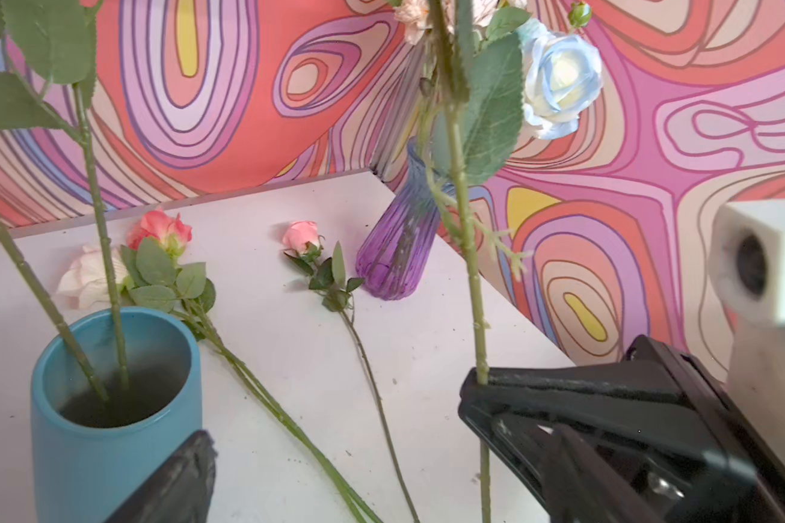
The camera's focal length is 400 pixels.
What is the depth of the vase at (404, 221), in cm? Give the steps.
Actual size ≈ 7.9 cm
Edges: (384, 212), (435, 235)
Apparent size = sqrt((435 - 384)^2 + (235 - 212)^2) = 56 px
Distance from the camera = focal length * actual size / apparent size = 400 * 7.9 / 56 = 56.4 cm
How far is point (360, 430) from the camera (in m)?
0.455
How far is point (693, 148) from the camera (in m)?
0.569
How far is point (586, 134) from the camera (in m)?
0.658
